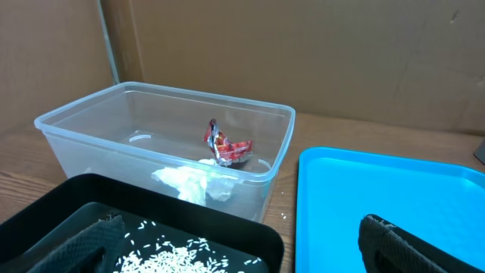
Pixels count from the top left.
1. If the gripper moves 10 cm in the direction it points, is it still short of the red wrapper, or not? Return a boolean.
true
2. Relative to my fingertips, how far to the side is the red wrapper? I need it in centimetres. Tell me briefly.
1.8 cm left, approximately.
